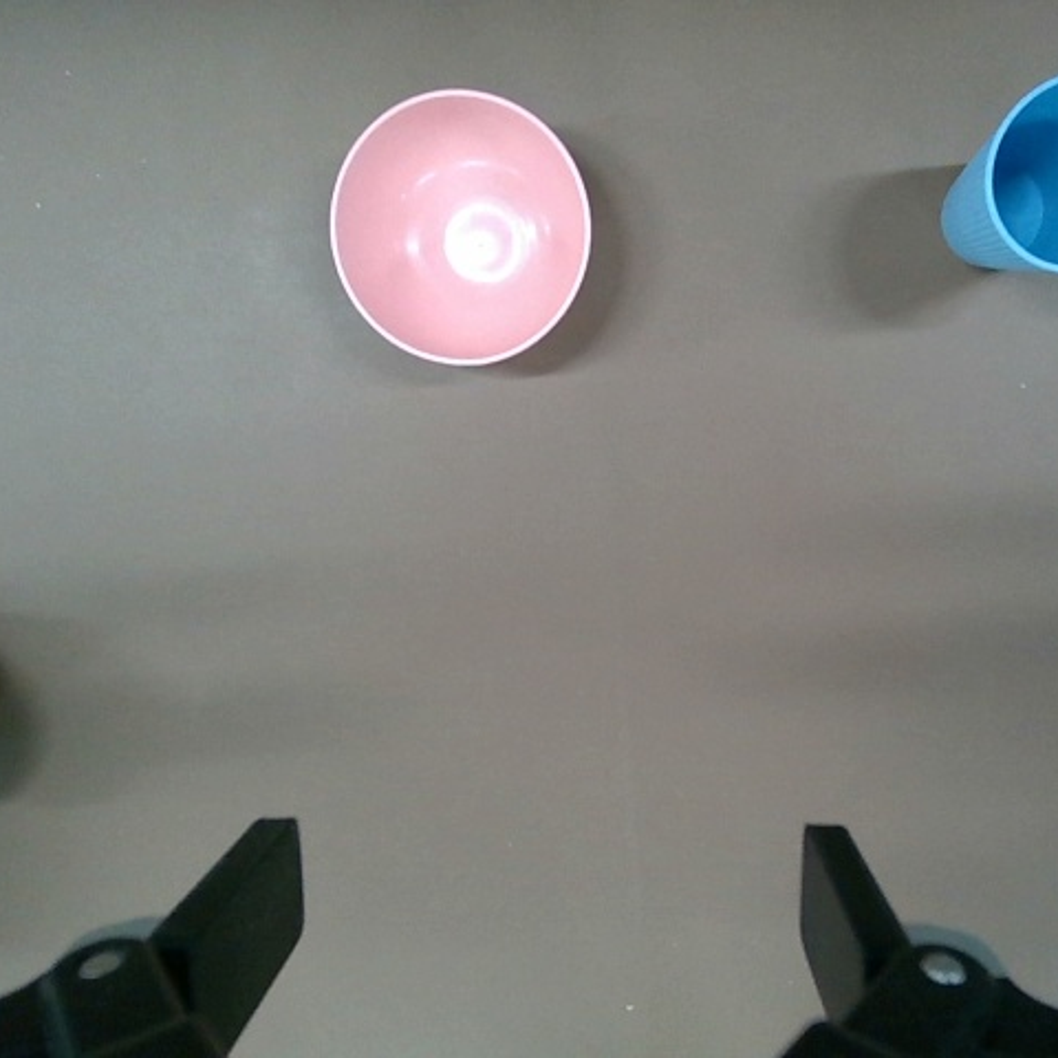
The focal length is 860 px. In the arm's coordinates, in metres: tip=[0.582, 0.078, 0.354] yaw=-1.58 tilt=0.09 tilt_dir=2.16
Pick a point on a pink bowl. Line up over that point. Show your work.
Pink bowl: at (461, 214)
Going straight down, the gripper lands at: (634, 534)
Offset right in the picture ≈ -0.095 m
Offset up in the picture ≈ 0.182 m
Picture right, in the arm's axes = (cos(yaw), sin(yaw)) = (cos(-1.58), sin(-1.58)) = (-0.009, -1.000)
Picture up, in the arm's axes = (-sin(yaw), cos(yaw)) = (1.000, -0.009)
Move = offset right × picture right + offset up × picture up = -0.095 × (-0.009, -1.000) + 0.182 × (1.000, -0.009) = (0.183, 0.093) m
Goal = tip + move = (0.582, 0.078) + (0.183, 0.093) = (0.765, 0.171) m
Length of the move = √(0.183² + 0.093²) = 0.205 m
Lined up before the move (within 0.02 m)? 0.205 ≥ 0.02, so no
